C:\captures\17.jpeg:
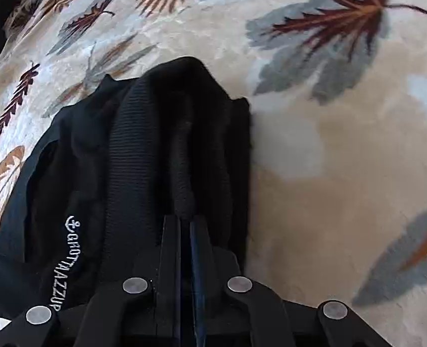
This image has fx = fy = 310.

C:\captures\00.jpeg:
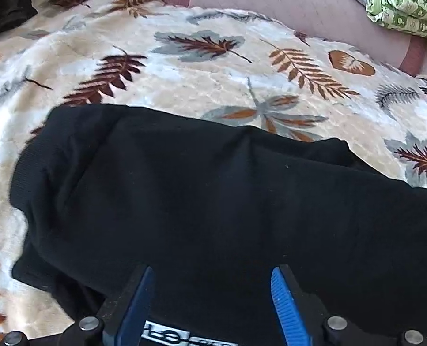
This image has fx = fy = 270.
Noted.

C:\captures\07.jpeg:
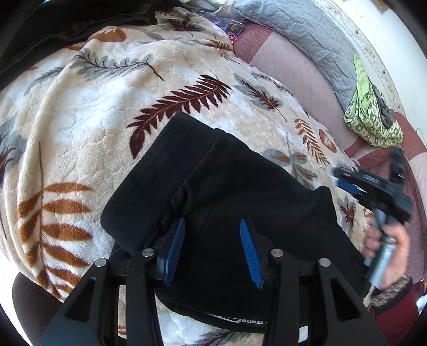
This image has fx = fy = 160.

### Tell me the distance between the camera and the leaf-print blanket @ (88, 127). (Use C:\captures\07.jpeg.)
Approximately 0.110 m.

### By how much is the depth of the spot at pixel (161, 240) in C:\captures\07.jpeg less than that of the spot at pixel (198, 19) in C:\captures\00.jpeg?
0.386 m.

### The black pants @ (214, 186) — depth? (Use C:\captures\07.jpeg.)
Approximately 0.132 m.

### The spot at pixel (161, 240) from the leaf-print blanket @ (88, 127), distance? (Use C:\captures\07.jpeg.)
Approximately 0.116 m.

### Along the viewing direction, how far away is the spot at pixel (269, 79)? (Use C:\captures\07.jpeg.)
Approximately 0.441 m.

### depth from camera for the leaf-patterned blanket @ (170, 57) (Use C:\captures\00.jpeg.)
Approximately 0.345 m.

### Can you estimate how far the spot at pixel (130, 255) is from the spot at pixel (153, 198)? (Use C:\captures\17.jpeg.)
Approximately 0.028 m.

